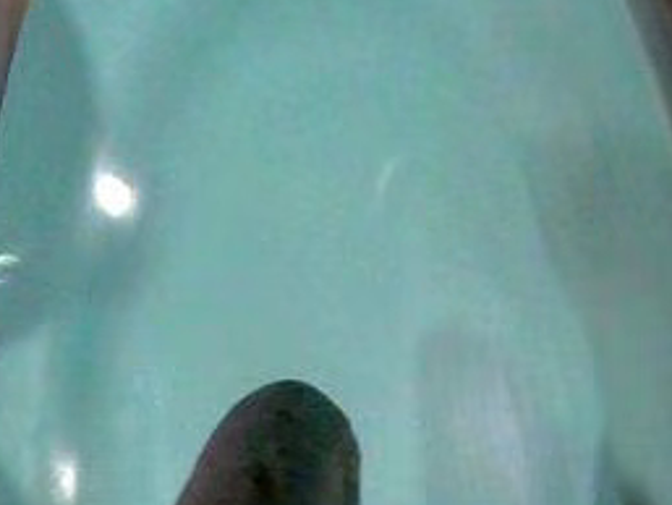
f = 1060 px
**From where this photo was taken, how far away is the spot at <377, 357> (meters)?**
0.147 m

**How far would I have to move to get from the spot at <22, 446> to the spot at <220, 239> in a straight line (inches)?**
3.7 in

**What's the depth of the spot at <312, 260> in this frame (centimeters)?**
16.1 cm

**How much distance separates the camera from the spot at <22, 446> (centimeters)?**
25.0 cm

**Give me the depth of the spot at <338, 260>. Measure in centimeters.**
15.5 cm

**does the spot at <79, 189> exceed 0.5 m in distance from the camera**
no

